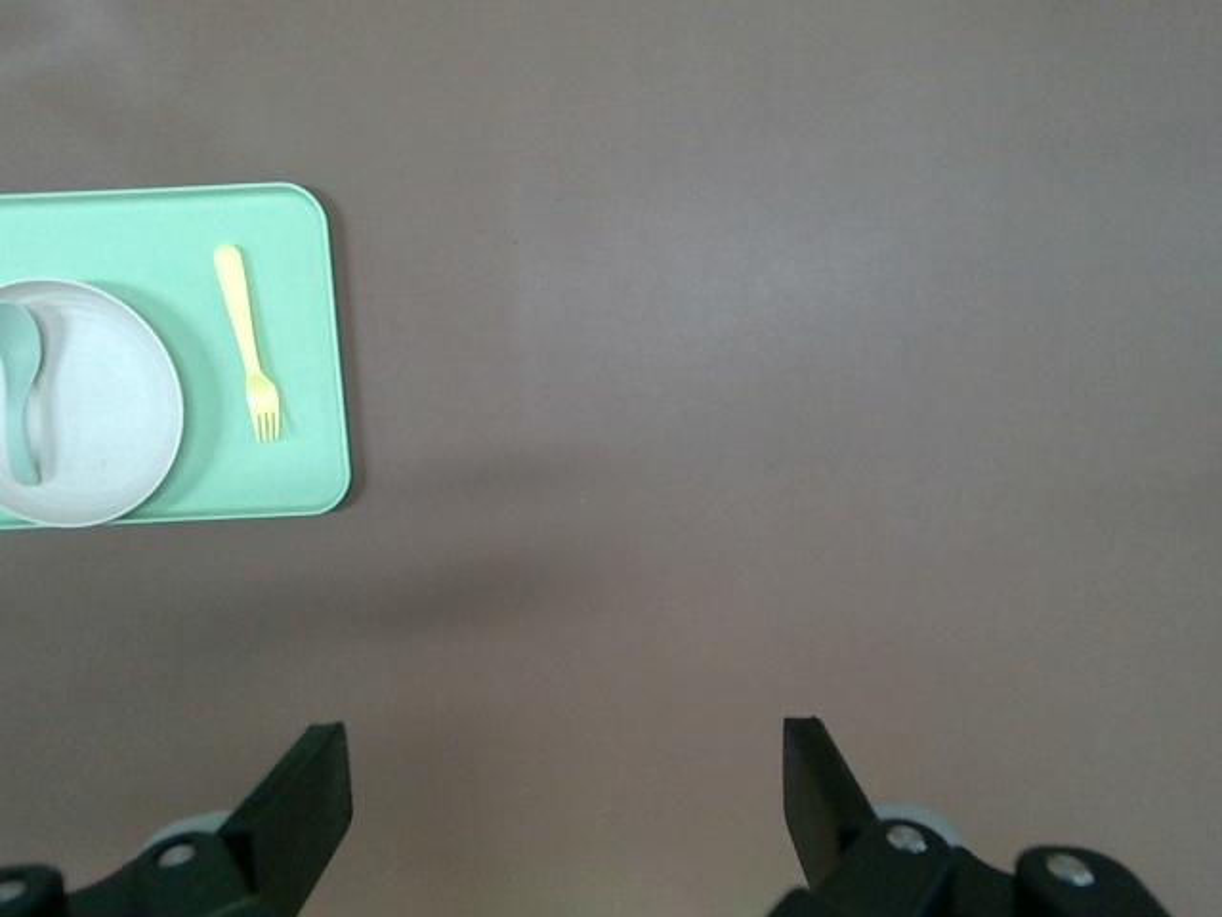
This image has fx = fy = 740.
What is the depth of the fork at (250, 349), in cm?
58.5
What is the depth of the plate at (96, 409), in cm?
60.3
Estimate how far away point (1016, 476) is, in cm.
61.4
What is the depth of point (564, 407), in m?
0.61
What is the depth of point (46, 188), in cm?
58.2
